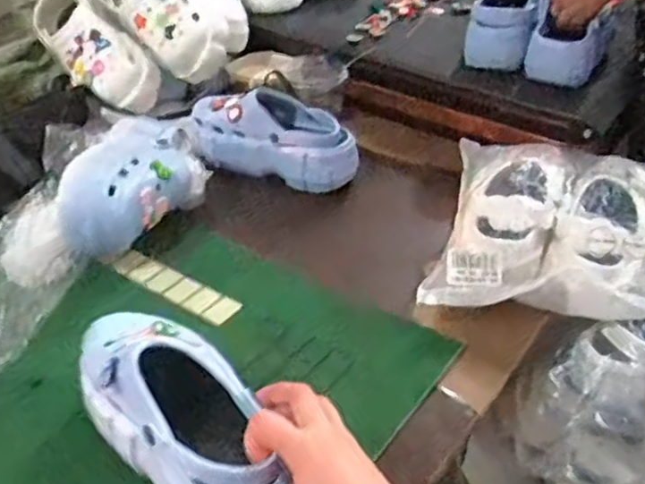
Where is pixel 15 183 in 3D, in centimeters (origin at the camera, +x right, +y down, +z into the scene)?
(-41.6, -7.7, 93.8)

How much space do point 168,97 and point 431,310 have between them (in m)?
0.70

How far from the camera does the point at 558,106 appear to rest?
1007mm

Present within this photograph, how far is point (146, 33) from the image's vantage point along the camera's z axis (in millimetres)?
1094

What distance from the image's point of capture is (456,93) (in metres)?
1.07

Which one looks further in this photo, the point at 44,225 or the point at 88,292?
the point at 44,225

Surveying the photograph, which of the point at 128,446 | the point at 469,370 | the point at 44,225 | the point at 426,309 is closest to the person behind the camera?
the point at 128,446

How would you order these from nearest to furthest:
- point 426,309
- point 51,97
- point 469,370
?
point 469,370 < point 426,309 < point 51,97

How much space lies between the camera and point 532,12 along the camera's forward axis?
99.4 centimetres

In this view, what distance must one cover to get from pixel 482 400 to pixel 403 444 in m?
0.10

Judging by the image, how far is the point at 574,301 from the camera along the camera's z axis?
699mm

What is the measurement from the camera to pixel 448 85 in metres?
1.08

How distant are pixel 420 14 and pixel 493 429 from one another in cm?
80.2

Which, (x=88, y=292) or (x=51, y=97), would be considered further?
(x=51, y=97)

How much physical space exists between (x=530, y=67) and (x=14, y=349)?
0.81 metres

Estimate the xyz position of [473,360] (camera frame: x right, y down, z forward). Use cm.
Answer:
(15.9, 12.4, 66.5)

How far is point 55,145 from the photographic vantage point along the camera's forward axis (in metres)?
0.99

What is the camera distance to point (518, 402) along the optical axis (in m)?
0.79

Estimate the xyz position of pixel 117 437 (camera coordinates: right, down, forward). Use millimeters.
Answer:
(-166, 161, 544)

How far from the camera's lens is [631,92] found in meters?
1.05

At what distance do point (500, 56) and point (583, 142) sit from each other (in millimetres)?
191

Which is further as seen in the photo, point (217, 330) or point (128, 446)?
point (217, 330)

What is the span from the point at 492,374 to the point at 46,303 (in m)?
0.48
